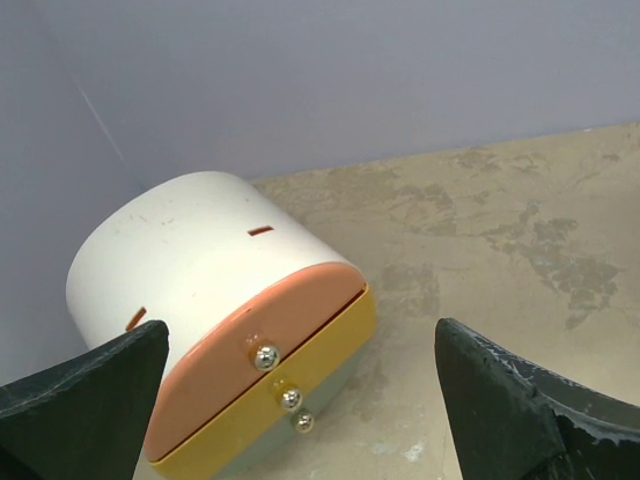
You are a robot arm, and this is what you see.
depth difference (the surface at [469, 280] farther than the surface at [213, 388]): 26.3 cm
Euclidean distance the surface at [469, 280] to the surface at [576, 28]: 37.2 cm
the surface at [426, 415] compared to the surface at [576, 28], nearer: the surface at [426, 415]
the surface at [137, 137] z distance from camera: 69.3 cm
